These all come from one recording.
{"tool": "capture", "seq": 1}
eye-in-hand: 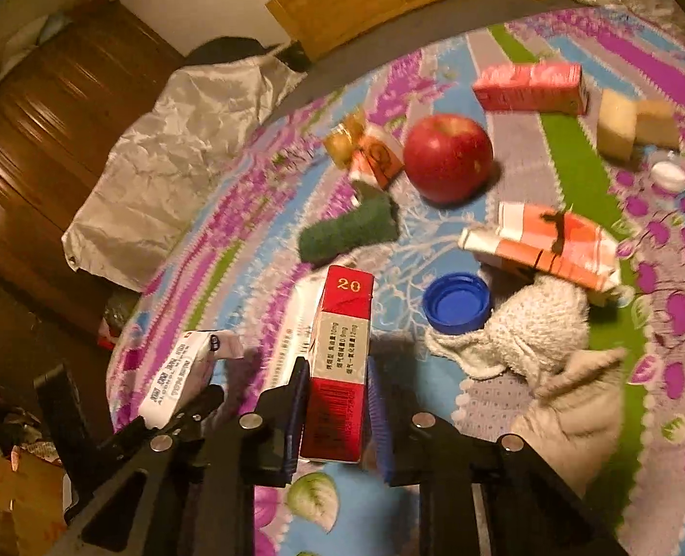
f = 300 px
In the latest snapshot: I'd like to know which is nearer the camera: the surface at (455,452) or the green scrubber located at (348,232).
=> The surface at (455,452).
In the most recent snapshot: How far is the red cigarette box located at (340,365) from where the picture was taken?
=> 11.7 cm.
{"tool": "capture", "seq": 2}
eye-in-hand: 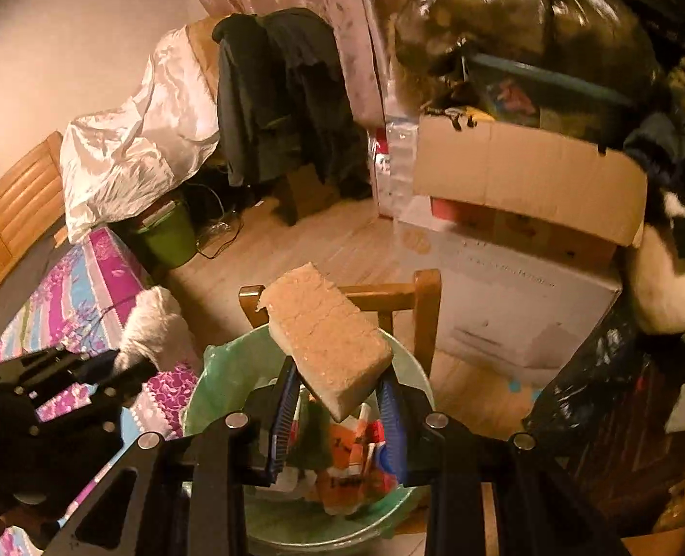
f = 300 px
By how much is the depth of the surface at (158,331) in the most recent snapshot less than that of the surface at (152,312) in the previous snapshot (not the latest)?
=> 40.7 cm.
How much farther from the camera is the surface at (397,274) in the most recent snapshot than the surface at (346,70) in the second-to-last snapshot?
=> 29.8 cm.
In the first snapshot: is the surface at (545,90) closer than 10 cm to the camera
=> Nope.
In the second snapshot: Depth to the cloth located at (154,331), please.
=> 16.2 cm.
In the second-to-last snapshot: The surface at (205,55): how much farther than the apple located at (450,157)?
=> 115.2 cm.
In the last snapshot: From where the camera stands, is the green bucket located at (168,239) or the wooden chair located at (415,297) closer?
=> The wooden chair.
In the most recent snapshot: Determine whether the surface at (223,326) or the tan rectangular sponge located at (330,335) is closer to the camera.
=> The tan rectangular sponge located at (330,335).
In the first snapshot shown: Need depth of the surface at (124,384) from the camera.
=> 44.7 cm.
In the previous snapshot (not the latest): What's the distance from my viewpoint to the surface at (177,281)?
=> 56.5 cm.
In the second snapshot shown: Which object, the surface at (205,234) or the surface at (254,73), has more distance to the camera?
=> The surface at (205,234).
